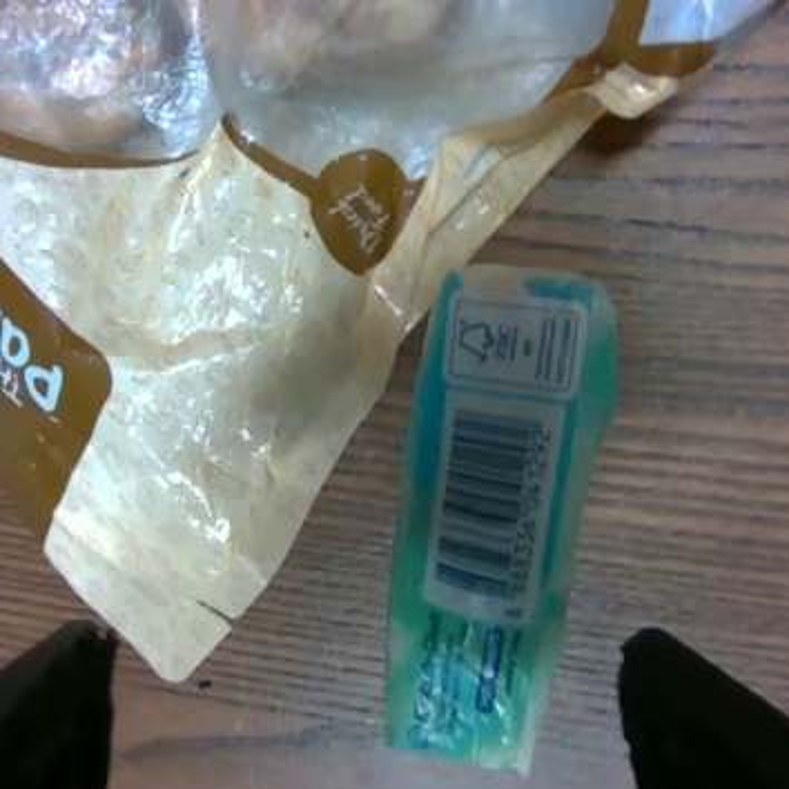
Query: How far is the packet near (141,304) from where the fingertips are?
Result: approximately 76 mm
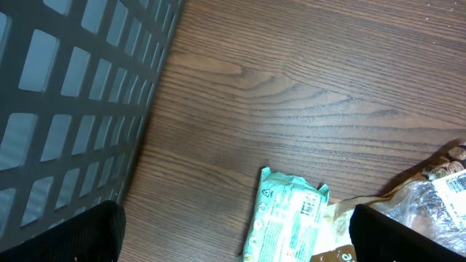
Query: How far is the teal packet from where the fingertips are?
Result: approximately 179 mm
